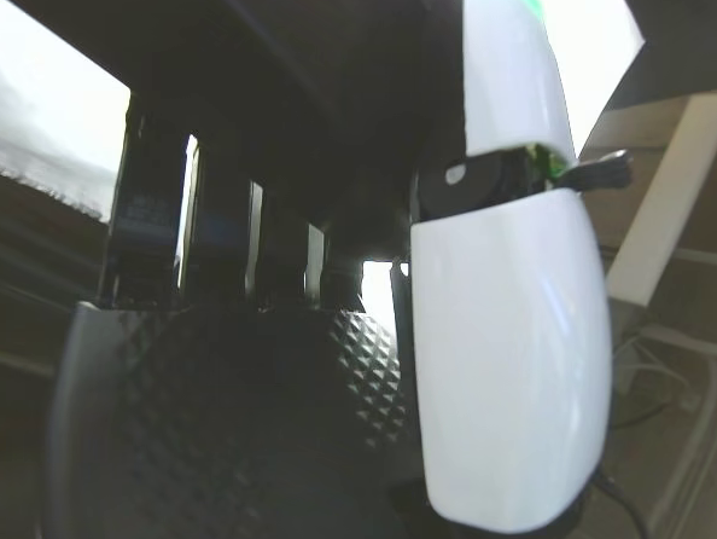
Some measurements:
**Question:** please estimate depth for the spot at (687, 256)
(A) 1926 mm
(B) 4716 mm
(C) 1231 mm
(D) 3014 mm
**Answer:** (A)

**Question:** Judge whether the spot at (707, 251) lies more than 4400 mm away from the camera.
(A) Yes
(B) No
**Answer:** (B)

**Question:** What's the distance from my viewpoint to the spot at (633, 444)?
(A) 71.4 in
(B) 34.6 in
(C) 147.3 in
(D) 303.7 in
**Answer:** (A)

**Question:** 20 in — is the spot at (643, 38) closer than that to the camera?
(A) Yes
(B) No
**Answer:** (B)

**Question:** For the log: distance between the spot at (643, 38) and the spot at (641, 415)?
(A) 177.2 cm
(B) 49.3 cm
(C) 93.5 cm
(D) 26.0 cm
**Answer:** (A)

